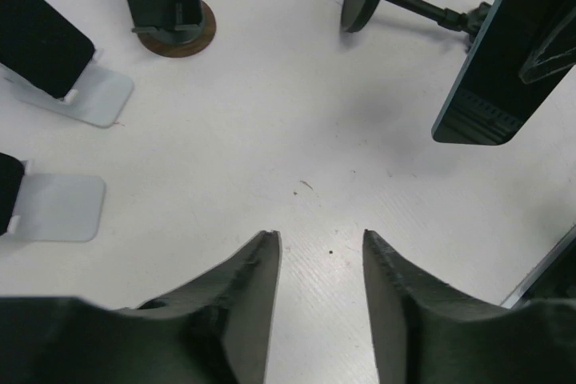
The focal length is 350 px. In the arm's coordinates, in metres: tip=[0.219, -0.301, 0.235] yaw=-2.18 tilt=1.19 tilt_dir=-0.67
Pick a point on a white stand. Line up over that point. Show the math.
White stand: at (58, 203)
Spot straight below the gripper: (289, 276)
Gap right in the picture: about -0.231 m
Gap up in the picture: about 0.065 m
Picture right, in the arm's axes = (cos(yaw), sin(yaw)) = (cos(-2.18), sin(-2.18)) = (-0.572, -0.820)
Picture up, in the arm's axes = (-sin(yaw), cos(yaw)) = (0.820, -0.572)
Move = gap right * picture right + gap up * picture up = -0.231 * (-0.572, -0.820) + 0.065 * (0.820, -0.572) = (0.185, 0.152) m
Goal = tip + move = (0.219, -0.301) + (0.185, 0.152) = (0.404, -0.149) m
Distance to move = sqrt(0.185^2 + 0.152^2) = 0.239 m
Lined up already (within 0.02 m)? 0.239 >= 0.02, so no
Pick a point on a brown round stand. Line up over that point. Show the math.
Brown round stand: at (165, 50)
Spot straight below the gripper: (289, 276)
Gap right in the picture: about -0.155 m
Gap up in the picture: about 0.254 m
Picture right, in the arm's axes = (cos(yaw), sin(yaw)) = (cos(-2.18), sin(-2.18)) = (-0.572, -0.820)
Picture up, in the arm's axes = (-sin(yaw), cos(yaw)) = (0.820, -0.572)
Move = gap right * picture right + gap up * picture up = -0.155 * (-0.572, -0.820) + 0.254 * (0.820, -0.572) = (0.297, -0.018) m
Goal = tip + move = (0.219, -0.301) + (0.297, -0.018) = (0.516, -0.319) m
Distance to move = sqrt(0.297^2 + (-0.018)^2) = 0.298 m
Lined up already (within 0.02 m)? 0.298 >= 0.02, so no
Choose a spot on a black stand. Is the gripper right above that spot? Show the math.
Black stand: at (358, 18)
Spot straight below the gripper: (289, 276)
Gap right in the picture: about 0.066 m
Gap up in the picture: about 0.294 m
Picture right, in the arm's axes = (cos(yaw), sin(yaw)) = (cos(-2.18), sin(-2.18)) = (-0.572, -0.820)
Picture up, in the arm's axes = (-sin(yaw), cos(yaw)) = (0.820, -0.572)
Move = gap right * picture right + gap up * picture up = 0.066 * (-0.572, -0.820) + 0.294 * (0.820, -0.572) = (0.203, -0.222) m
Goal = tip + move = (0.219, -0.301) + (0.203, -0.222) = (0.422, -0.523) m
Distance to move = sqrt(0.203^2 + (-0.222)^2) = 0.301 m
Lined up (within 0.02 m)? 0.301 >= 0.02, so no
